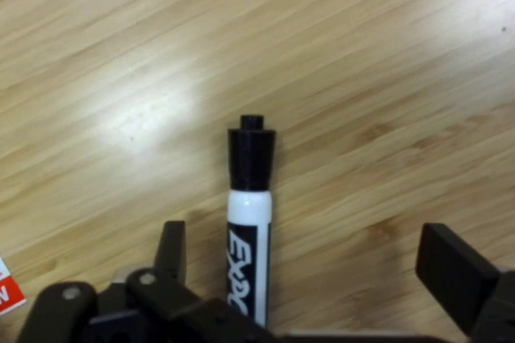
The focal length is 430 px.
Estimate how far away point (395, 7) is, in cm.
15.8
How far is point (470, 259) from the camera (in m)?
0.129
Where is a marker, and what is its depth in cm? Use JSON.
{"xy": [251, 139], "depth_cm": 15.0}
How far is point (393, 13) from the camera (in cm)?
15.8
